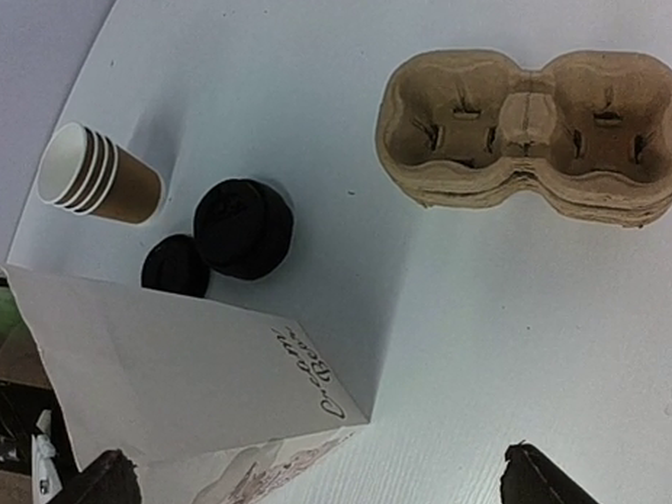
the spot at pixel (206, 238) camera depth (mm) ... 448
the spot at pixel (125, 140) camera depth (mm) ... 605
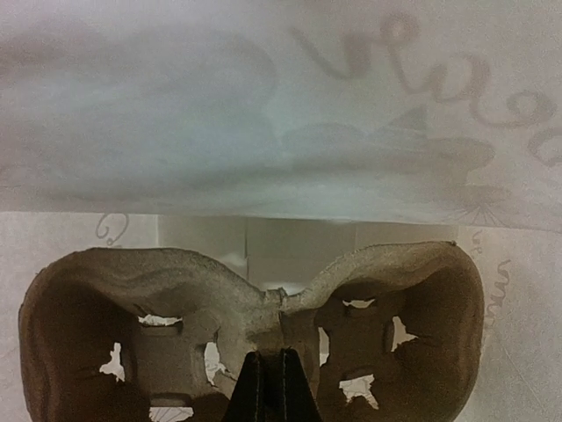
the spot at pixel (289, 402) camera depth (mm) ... 65
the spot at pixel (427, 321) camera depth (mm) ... 125
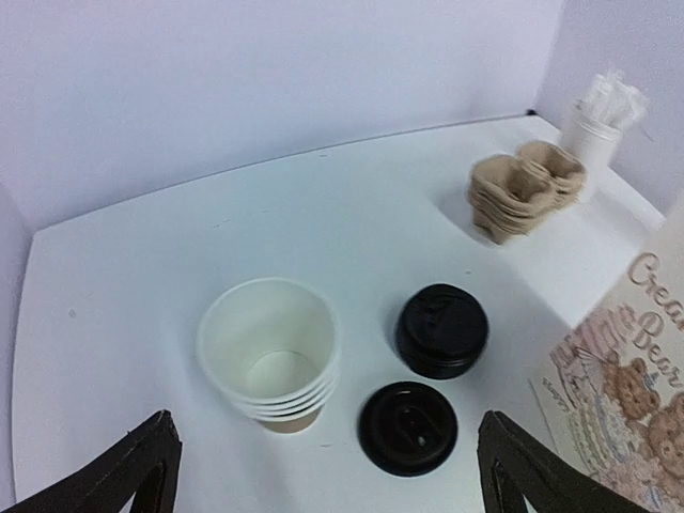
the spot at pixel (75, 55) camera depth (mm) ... 341
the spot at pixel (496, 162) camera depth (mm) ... 443
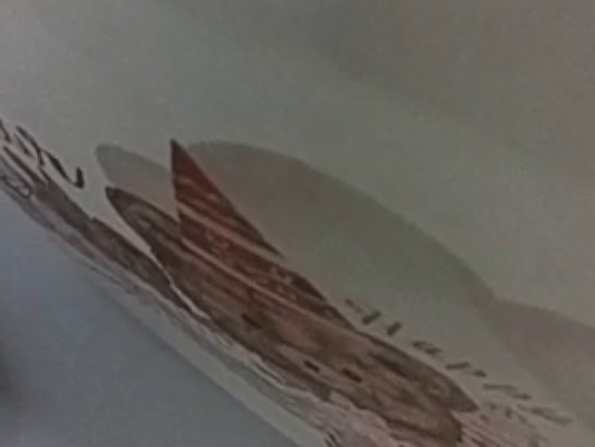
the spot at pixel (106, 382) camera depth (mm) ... 265
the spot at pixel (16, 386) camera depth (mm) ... 268
